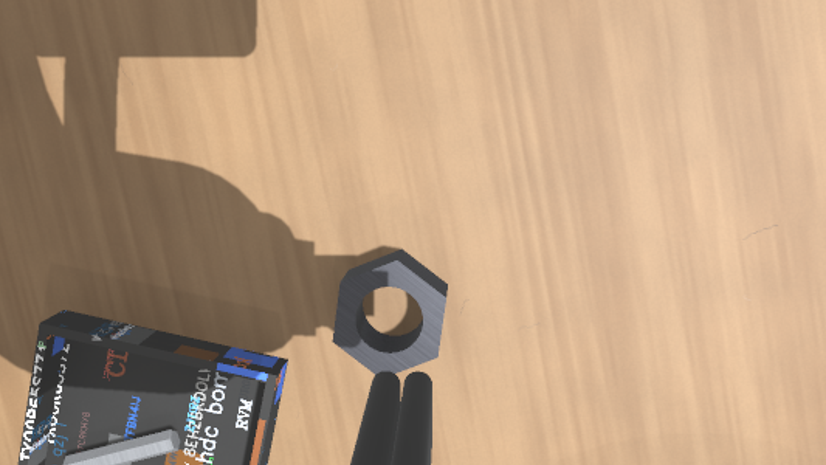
Identify whether the driver bit is left or right of the gripper in the image.
left

How much do I need to move up or down, in my own frame, to center the gripper on the driver bit in cm? Roughly is fine. Number only. Count up as positive.
-5

sideways and vertical correction to aim the gripper at the spot at (563, 5) in cm? Roughly is fine. Number only. Count left and up as positive.
-4, +9

What distance along the pointing axis separates the jaws from the nut in cm? Roughly is fine. Number only.
7

Sideways, where's the tray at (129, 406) compared to the fingertips in cm? Roughly is fine. Number only. Positive means left.
+9

Along the gripper's forward direction, how far do the fingertips have left to the spot at (563, 5) in cm? Roughly is fine. Number only.
8

Project the fingertip-to-driver bit vector onto the approach axis: how long is it in cm? Roughly is fine. Number only.
7

How far in front of the tool tip does the tray sit along the tool axis, ignoring sideways offset in cm? Roughly is fine. Number only.
8

